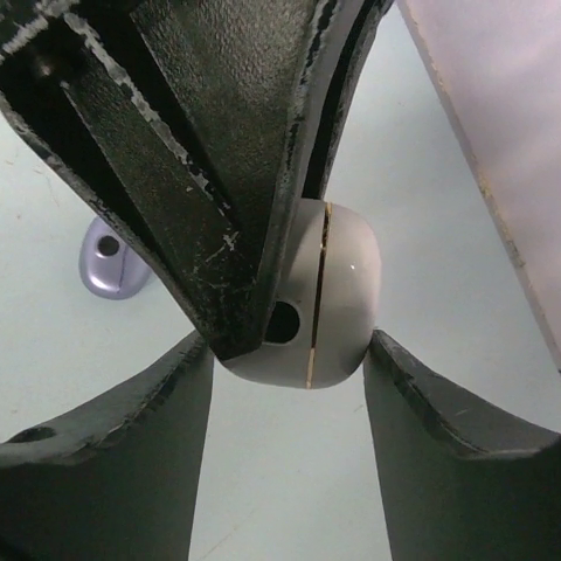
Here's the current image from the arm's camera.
[request] Tell me the sideways offset of the white earbud at x=307, y=357 relative to the end effector. Give it in mm.
[reply] 5 millimetres right.
[request] i need the depth for the white earbud at x=307, y=357
Give it in mm.
[reply] 128 millimetres.
